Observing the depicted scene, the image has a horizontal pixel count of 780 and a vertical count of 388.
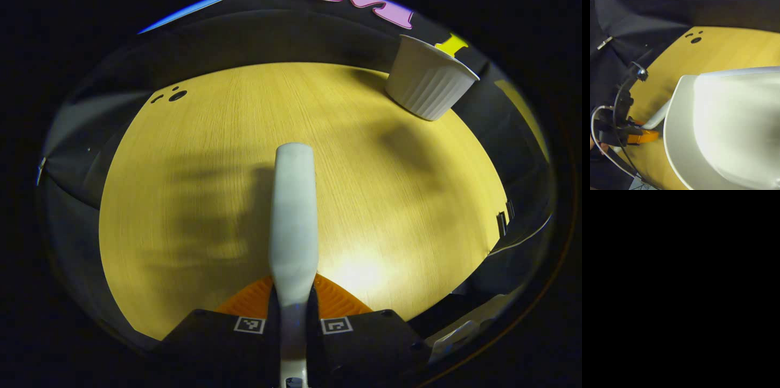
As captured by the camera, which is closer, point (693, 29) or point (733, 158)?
point (733, 158)

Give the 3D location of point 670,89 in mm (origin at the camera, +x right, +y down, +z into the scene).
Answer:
(-56, -23, 630)

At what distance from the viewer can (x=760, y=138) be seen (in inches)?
5.62

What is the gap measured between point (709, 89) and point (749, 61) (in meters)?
0.423

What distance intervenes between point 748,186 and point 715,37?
74.7 cm

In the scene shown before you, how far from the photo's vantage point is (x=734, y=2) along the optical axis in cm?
59.9

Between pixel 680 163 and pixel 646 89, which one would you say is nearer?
pixel 680 163

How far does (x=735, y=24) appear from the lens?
2.377 ft

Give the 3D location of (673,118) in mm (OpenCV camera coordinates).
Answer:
(-12, 25, 169)

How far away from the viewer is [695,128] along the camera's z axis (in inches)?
7.12

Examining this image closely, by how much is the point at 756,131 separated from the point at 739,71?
0.077m

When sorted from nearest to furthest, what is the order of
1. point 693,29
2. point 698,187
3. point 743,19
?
point 698,187
point 743,19
point 693,29

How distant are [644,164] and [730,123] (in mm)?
420

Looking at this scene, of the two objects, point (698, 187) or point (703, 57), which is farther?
point (703, 57)

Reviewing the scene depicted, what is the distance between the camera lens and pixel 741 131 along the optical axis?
15.6cm

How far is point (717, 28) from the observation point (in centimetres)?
82.0

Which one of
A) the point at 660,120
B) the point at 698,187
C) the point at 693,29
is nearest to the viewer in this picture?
the point at 698,187

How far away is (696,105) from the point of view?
194mm

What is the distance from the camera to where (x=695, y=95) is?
19.9 centimetres

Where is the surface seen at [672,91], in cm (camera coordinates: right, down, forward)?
(-4.5, -1.6, 61.7)

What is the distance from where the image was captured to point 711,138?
0.169 metres

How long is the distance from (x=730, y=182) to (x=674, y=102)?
106 millimetres

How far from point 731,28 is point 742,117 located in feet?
2.414
